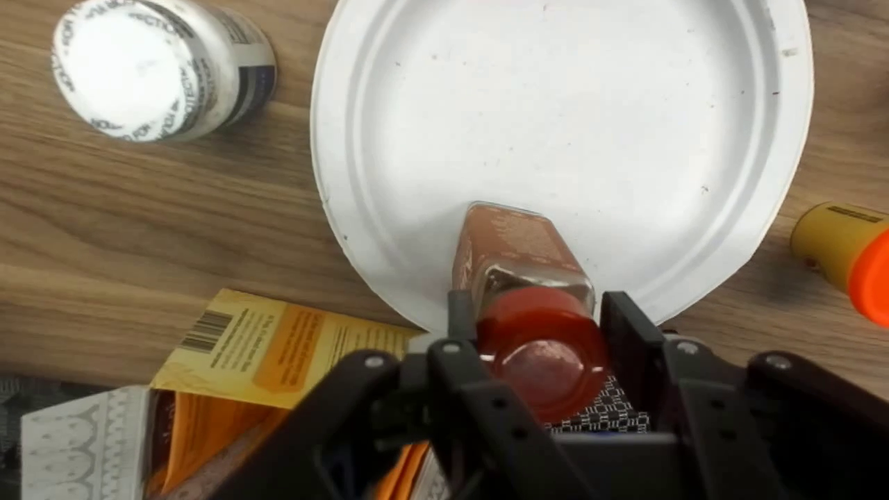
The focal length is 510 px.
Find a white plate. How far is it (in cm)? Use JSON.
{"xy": [562, 132], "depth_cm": 24.1}
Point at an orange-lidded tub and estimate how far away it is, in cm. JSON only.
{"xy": [844, 257], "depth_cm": 23.0}
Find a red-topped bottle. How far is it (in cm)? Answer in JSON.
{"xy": [530, 305], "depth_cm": 15.3}
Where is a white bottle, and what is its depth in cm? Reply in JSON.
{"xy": [166, 73], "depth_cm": 14.6}
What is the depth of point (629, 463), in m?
0.09
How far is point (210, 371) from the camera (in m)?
0.20
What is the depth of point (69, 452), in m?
0.19
